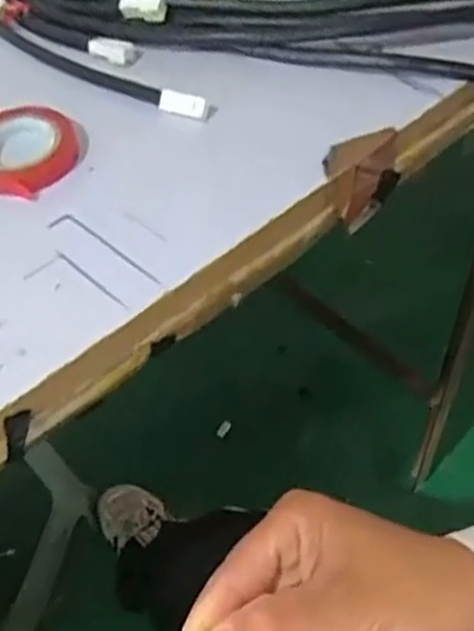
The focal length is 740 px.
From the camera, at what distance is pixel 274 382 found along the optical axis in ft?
3.92

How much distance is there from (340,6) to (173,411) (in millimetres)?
832

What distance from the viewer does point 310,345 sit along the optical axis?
1.19 meters

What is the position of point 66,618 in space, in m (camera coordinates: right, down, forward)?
(-0.247, 0.439, 1.013)

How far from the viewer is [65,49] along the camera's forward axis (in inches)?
18.27

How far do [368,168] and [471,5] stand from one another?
0.398 feet

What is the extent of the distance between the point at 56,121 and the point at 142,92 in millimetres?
52

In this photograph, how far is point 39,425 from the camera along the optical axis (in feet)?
1.05

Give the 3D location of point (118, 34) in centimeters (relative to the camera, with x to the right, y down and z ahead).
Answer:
(-7.1, -16.4, 46.4)

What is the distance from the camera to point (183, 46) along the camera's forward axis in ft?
1.50

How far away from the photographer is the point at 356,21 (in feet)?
1.44

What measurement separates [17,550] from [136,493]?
0.21 meters

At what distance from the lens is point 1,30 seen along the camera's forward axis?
483 mm

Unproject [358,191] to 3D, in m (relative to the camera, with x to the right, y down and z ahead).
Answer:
(0.063, -0.062, 0.399)

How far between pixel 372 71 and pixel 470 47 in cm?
6.2

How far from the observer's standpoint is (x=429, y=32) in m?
0.44

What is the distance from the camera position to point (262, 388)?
119.8 cm
